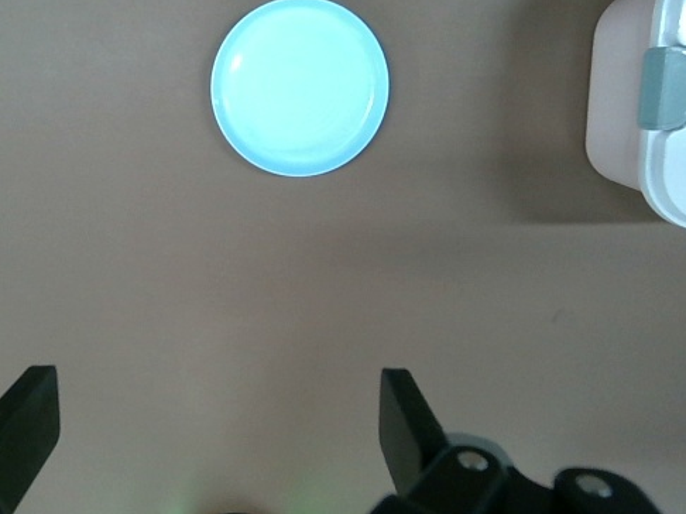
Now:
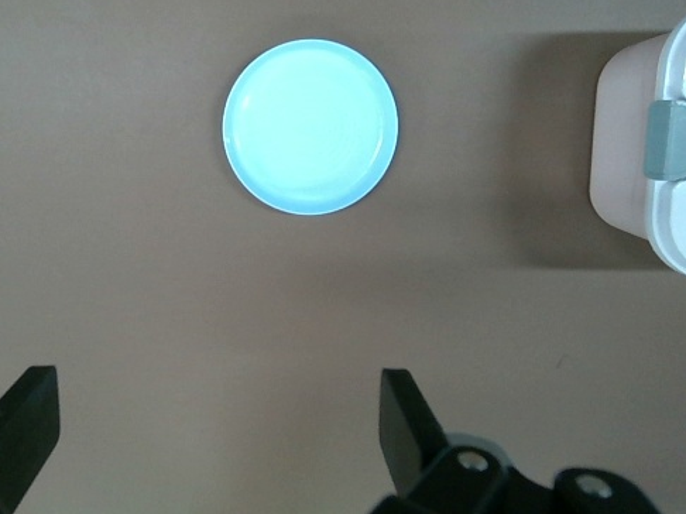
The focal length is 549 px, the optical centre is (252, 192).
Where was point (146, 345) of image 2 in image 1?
[143, 310]
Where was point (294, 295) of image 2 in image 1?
[288, 257]
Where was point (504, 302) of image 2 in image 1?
[499, 259]
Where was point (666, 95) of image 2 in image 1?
[662, 42]
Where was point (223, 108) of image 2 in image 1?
[211, 70]
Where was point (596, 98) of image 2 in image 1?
[592, 48]
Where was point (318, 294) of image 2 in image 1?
[312, 255]
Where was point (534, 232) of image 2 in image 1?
[529, 187]
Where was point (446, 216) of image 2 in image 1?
[440, 174]
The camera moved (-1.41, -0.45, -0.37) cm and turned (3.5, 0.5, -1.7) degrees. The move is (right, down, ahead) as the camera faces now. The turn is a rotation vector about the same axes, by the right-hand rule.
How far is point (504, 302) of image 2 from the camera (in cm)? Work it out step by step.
In image 1: (499, 259)
Lens distortion: small
Corrected for the turn = (499, 259) rotated by (-3.5, -0.5, 1.7) degrees = (493, 300)
Shift in x = 493 - 504 = -11 px
Pixels from centre = 493 - 252 = 241 px
Depth = (focal length · move right - pixels from centre · move ahead) / shift = (549 · (-1.41) - 241 · (-0.37)) / (-11) = (-774.09 - (-89.17)) / (-11) = -684.92 / (-11) = 62.3 cm
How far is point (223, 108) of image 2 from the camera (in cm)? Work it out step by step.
In image 1: (211, 70)
Lens distortion: small
Corrected for the turn = (211, 70) rotated by (-3.5, -0.5, 1.7) degrees = (210, 103)
Shift in x = 210 - 223 = -13 px
Pixels from centre = 210 - 252 = -42 px
Depth = (focal length · move right - pixels from centre · move ahead) / shift = (549 · (-1.41) - (-42) · (-0.37)) / (-13) = (-774.09 - 15.54) / (-13) = -789.63 / (-13) = 60.7 cm
